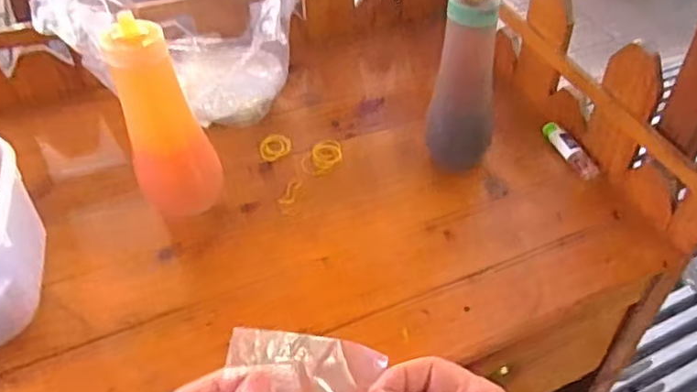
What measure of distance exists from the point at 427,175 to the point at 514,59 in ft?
0.63

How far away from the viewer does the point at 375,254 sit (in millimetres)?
528

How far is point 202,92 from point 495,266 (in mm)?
336

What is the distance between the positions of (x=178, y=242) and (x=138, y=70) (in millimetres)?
156

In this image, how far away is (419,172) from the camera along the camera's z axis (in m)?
0.60

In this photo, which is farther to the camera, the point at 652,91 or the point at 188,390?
the point at 652,91

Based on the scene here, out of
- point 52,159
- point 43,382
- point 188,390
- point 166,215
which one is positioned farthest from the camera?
point 52,159

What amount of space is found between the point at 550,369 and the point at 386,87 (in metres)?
0.36

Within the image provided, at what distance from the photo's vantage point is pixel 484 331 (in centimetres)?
46.5

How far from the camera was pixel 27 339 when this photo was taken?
0.48 meters

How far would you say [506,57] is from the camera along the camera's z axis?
0.68m

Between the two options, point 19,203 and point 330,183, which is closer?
point 19,203

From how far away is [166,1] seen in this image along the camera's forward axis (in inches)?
25.94

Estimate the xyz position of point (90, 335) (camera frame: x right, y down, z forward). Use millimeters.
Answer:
(-197, 108, 487)

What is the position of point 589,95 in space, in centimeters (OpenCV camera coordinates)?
(23.7, -9.9, 55.6)

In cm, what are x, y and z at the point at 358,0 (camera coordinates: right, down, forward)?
(1.5, -24.3, 74.3)

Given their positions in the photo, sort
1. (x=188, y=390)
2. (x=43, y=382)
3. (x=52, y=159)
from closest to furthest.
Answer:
(x=188, y=390) < (x=43, y=382) < (x=52, y=159)

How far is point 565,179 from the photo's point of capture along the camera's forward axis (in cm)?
57.3

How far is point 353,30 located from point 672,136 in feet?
1.41

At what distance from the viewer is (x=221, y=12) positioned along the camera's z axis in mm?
682

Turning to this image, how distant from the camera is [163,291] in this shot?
512 millimetres

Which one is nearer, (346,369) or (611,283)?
(346,369)

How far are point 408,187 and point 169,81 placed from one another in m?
0.24
